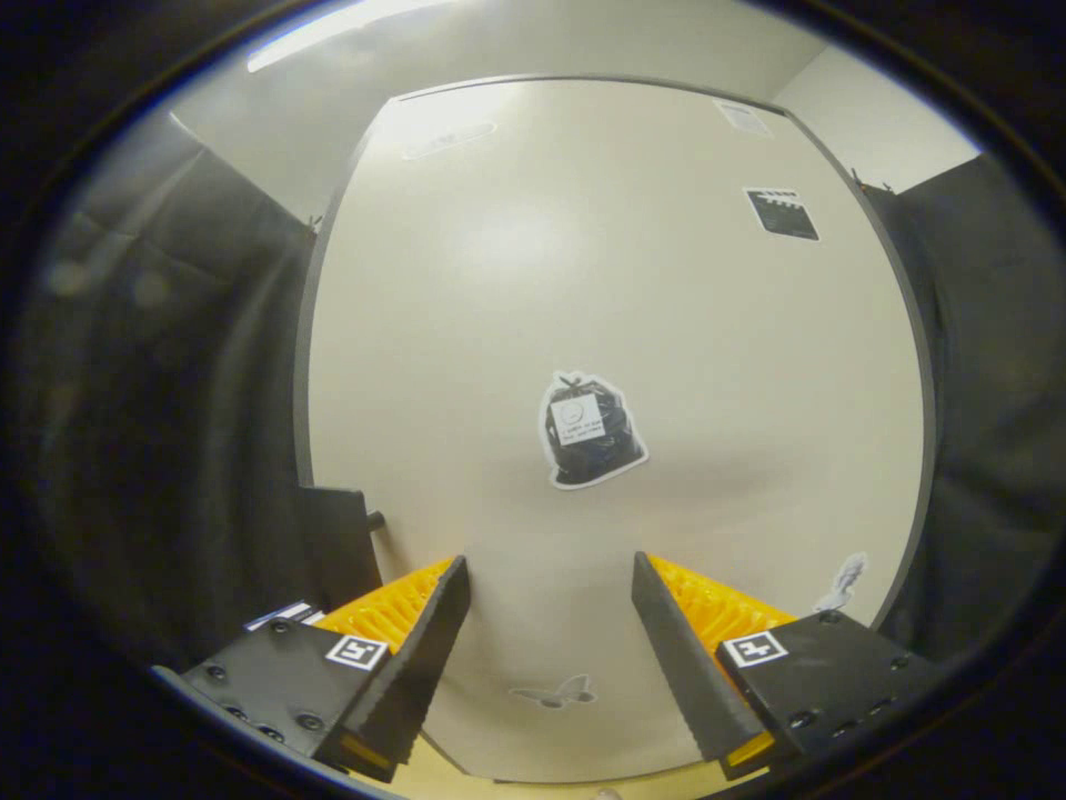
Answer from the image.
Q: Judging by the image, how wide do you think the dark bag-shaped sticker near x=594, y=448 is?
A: about 3.8 centimeters
